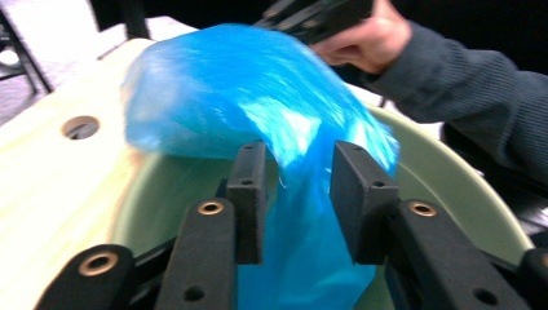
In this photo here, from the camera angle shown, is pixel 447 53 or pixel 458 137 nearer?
pixel 447 53

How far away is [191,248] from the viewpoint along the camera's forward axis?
0.185 feet

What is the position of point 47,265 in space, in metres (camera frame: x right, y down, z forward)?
(-0.231, 0.112, 0.284)

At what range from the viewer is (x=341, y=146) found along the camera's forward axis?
98mm

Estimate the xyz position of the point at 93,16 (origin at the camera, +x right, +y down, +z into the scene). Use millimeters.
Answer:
(-818, -633, 1262)

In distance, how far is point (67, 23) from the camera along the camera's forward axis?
1606mm

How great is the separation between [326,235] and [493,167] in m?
0.384

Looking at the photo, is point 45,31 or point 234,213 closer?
point 234,213

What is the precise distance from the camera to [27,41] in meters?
1.451

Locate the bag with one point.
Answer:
[272, 129]

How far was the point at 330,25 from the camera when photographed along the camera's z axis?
0.781 feet

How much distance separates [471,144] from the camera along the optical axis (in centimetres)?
38.9

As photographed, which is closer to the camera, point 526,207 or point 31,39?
point 526,207

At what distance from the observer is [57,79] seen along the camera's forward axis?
131.1 centimetres

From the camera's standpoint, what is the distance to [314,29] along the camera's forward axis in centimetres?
23.8

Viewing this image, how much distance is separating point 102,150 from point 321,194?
0.366 meters

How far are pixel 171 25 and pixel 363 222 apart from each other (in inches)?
73.41

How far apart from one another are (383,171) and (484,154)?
39.2cm
